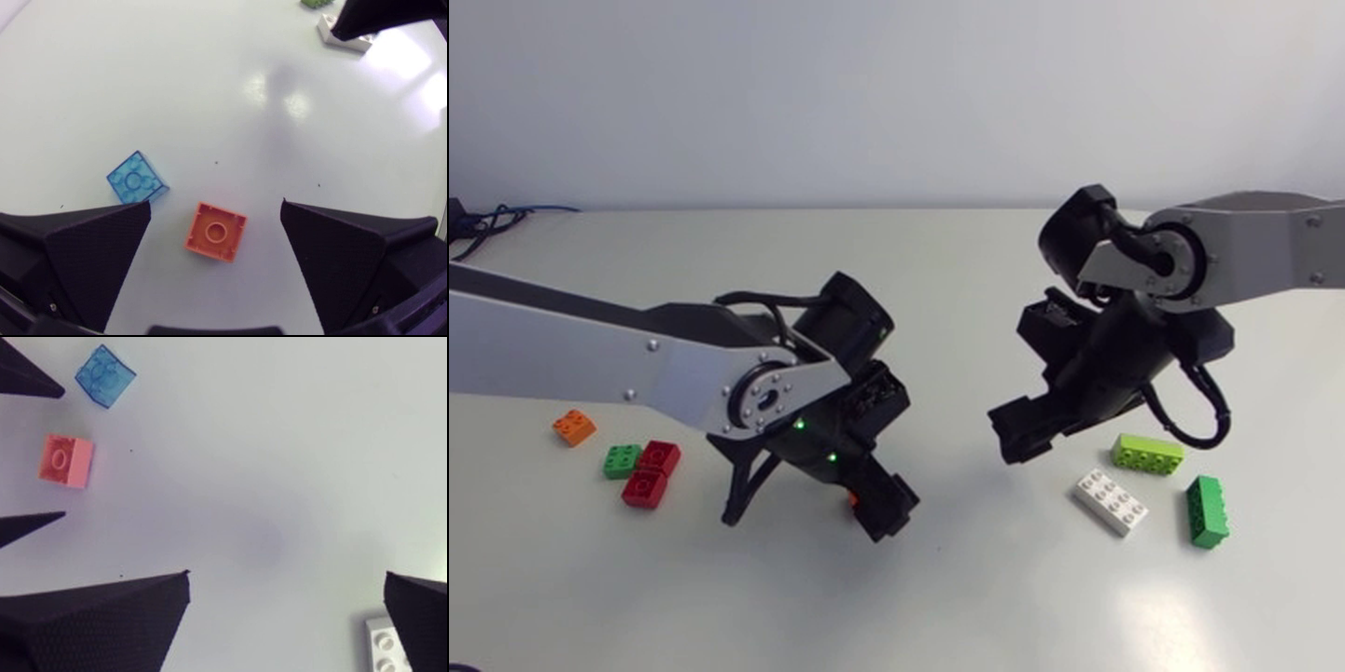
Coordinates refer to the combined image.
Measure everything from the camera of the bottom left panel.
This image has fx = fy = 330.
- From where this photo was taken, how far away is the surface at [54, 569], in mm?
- 227 mm
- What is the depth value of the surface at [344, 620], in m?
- 0.170 m
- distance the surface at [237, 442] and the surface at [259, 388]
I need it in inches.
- 1.4 in
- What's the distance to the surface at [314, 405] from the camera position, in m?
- 0.178 m
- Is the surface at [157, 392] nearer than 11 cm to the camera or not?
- nope
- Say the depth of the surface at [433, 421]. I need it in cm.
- 15.9 cm
